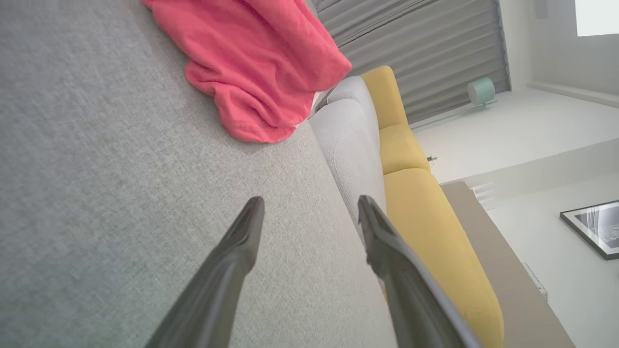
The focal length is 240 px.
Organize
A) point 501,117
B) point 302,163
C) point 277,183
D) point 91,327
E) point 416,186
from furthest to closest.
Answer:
point 501,117
point 416,186
point 302,163
point 277,183
point 91,327

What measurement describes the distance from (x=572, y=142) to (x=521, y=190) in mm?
485

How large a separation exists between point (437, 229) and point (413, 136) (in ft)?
4.798

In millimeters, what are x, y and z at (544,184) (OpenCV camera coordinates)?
(1767, 0, 1715)

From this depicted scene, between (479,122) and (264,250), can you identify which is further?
(479,122)

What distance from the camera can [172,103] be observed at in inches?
5.94

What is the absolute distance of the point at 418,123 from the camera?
3456 millimetres

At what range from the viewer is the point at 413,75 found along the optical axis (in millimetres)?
3262

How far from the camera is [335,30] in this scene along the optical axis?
10.374 ft

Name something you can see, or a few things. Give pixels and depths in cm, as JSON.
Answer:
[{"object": "garment", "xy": [252, 62], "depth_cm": 18.4}]

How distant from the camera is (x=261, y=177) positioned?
21.3 cm

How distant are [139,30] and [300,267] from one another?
219 millimetres

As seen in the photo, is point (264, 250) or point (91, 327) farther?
point (264, 250)

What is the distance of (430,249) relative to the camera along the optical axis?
0.966 metres

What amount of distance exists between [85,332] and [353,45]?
12.426 feet

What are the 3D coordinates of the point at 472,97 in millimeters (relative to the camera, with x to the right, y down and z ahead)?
(1967, -1057, 2813)

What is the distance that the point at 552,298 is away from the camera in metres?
1.112

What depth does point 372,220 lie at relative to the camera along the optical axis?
8.9 cm
